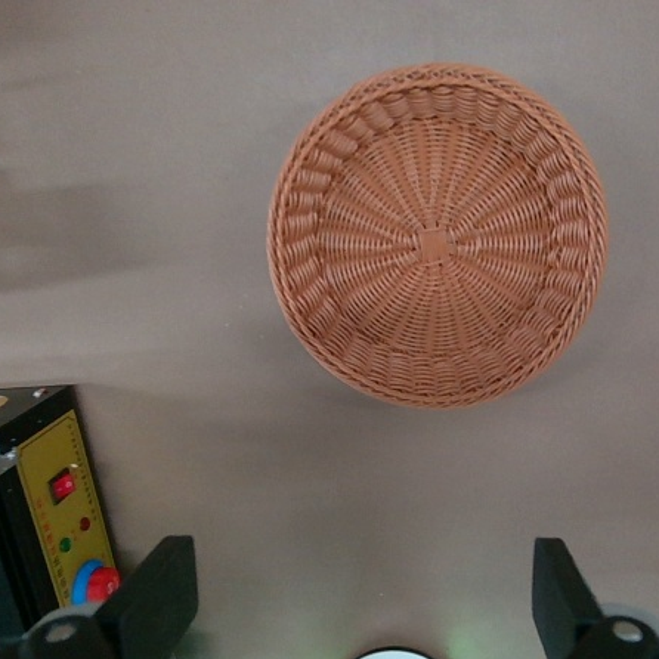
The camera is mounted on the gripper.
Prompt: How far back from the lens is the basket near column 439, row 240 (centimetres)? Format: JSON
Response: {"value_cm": 52.9}

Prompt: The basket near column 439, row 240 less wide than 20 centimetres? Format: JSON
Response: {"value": false}

